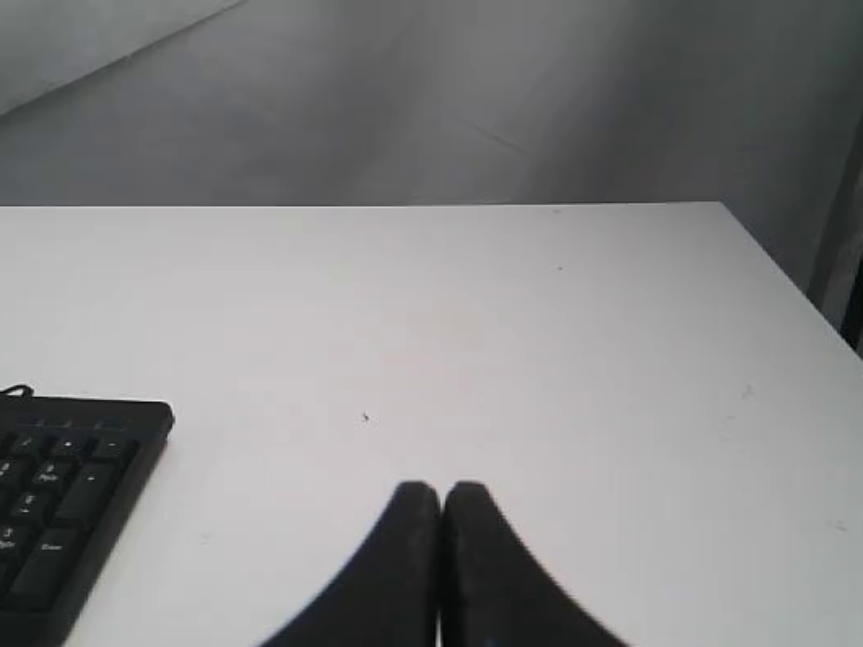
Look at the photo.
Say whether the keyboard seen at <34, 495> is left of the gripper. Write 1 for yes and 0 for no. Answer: 1
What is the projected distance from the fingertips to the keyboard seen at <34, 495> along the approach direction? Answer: 20.5cm
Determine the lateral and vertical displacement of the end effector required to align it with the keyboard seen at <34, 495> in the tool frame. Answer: left 16.9cm, down 10.2cm
